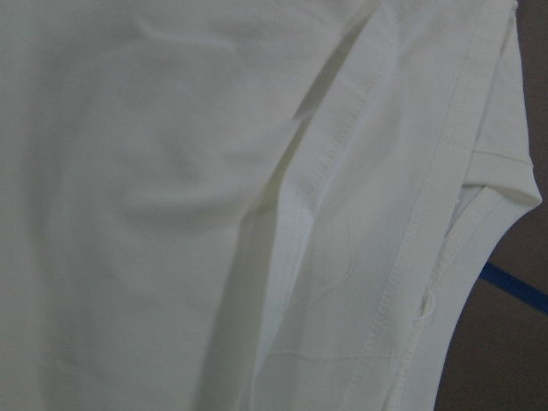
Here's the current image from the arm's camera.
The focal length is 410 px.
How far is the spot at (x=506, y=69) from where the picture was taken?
26 centimeters
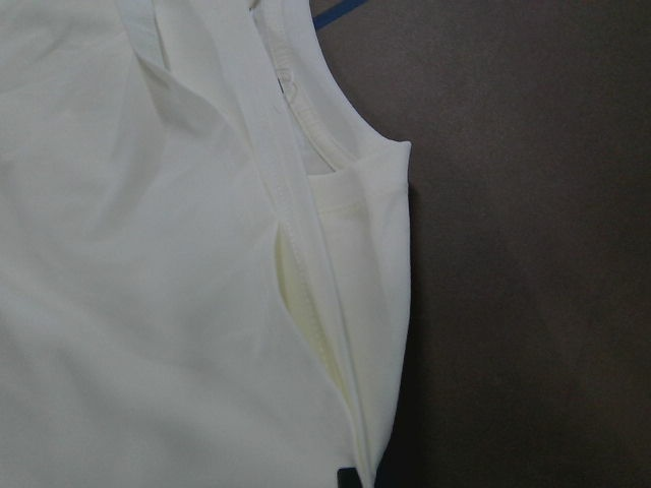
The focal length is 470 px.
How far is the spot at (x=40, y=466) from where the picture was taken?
24 centimeters
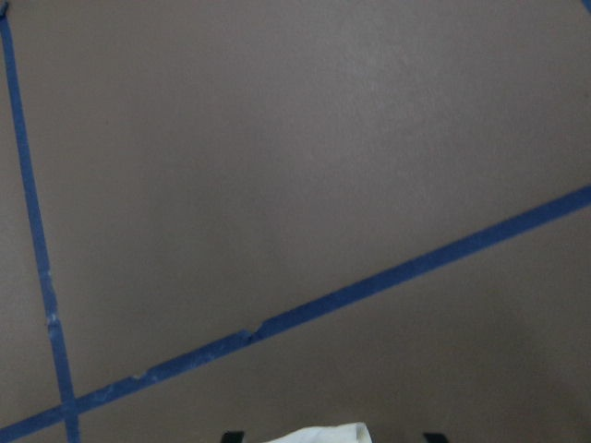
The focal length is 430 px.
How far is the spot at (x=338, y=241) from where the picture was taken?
26 centimeters
